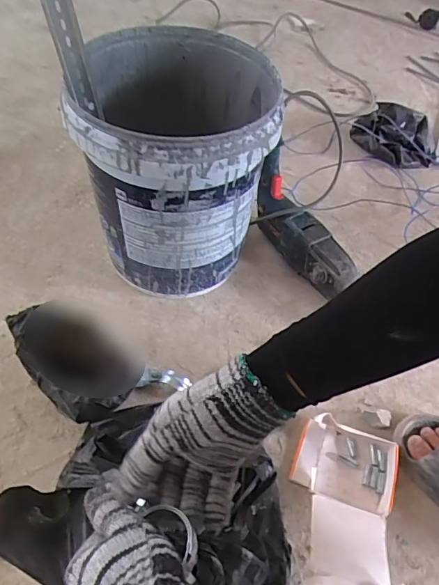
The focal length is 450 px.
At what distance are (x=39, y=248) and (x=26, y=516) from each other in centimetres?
51.6

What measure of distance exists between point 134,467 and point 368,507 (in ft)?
1.384

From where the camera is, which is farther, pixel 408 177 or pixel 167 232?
pixel 408 177

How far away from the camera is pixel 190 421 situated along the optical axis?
0.347 meters

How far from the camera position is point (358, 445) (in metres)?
0.673

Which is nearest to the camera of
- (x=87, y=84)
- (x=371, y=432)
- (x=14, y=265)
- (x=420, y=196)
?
(x=87, y=84)

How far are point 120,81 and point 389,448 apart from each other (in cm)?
72.5

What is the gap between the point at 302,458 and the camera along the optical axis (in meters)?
0.656

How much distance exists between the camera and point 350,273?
0.781m

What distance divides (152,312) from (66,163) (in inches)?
19.83

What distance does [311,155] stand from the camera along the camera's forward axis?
1115mm

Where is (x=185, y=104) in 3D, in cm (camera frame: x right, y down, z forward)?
(-6.1, -33.9, 80.6)

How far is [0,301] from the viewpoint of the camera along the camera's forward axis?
801mm

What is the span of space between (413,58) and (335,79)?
407 mm

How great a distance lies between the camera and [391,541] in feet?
1.990

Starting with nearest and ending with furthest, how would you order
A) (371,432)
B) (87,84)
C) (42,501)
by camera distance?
(42,501)
(87,84)
(371,432)

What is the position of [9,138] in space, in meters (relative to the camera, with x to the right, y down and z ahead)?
(-0.520, -0.382, 1.106)

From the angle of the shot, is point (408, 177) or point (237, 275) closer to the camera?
point (237, 275)

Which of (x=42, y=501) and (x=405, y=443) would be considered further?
(x=405, y=443)

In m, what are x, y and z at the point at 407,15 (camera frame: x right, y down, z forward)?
(0.790, -1.165, 1.879)

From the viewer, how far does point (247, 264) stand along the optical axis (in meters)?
0.881

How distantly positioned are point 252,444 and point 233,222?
0.404 meters

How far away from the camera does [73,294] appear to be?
2.653ft
